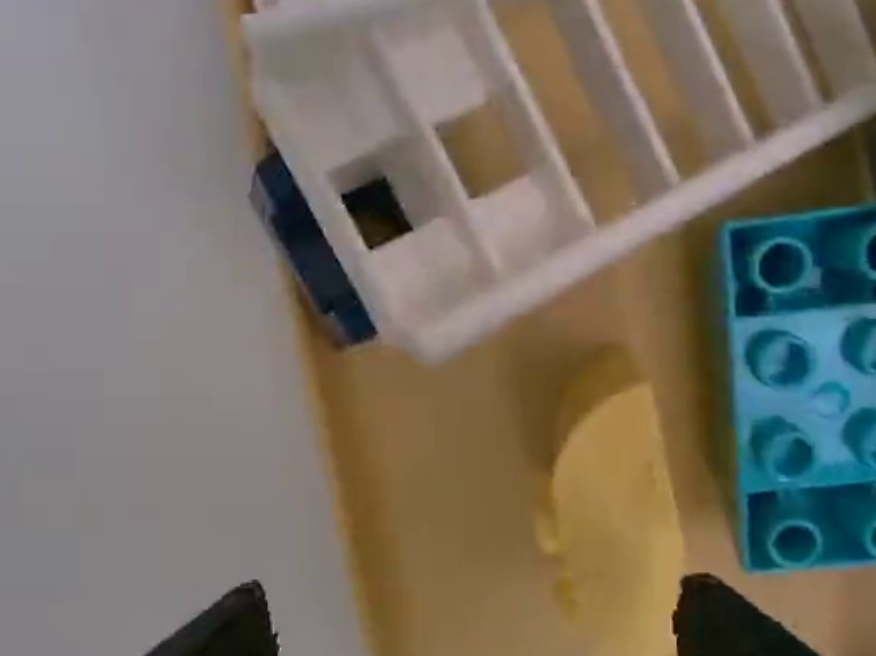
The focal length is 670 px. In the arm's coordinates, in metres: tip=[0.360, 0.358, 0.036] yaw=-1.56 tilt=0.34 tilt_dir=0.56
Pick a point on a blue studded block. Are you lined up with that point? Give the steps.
Blue studded block: at (829, 387)
Going straight down, the gripper lands at: (520, 487)
Offset right in the picture ≈ 0.057 m
Offset up in the picture ≈ 0.026 m
Picture right, in the arm's axes = (cos(yaw), sin(yaw)) = (cos(-1.56), sin(-1.56)) = (0.011, -1.000)
Picture up, in the arm's axes = (-sin(yaw), cos(yaw)) = (1.000, 0.011)
Move = offset right × picture right + offset up × picture up = 0.057 × (0.011, -1.000) + 0.026 × (1.000, 0.011) = (0.027, -0.057) m
Goal = tip + move = (0.360, 0.358) + (0.027, -0.057) = (0.387, 0.301) m
Length of the move = √(0.027² + (-0.057)²) = 0.063 m
Lined up (within 0.02 m)? 0.063 ≥ 0.02, so no
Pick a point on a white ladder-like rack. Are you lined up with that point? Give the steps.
White ladder-like rack: at (534, 218)
Going straight down, the gripper lands at: (520, 487)
Offset right in the picture ≈ 0.007 m
Offset up in the picture ≈ 0.055 m
Picture right, in the arm's axes = (cos(yaw), sin(yaw)) = (cos(-1.56), sin(-1.56)) = (0.011, -1.000)
Picture up, in the arm's axes = (-sin(yaw), cos(yaw)) = (1.000, 0.011)
Move = offset right × picture right + offset up × picture up = 0.007 × (0.011, -1.000) + 0.055 × (1.000, 0.011) = (0.055, -0.006) m
Goal = tip + move = (0.360, 0.358) + (0.055, -0.006) = (0.415, 0.352) m
Length of the move = √(0.055² + (-0.006)²) = 0.055 m
Lined up (within 0.02 m)? 0.055 ≥ 0.02, so no
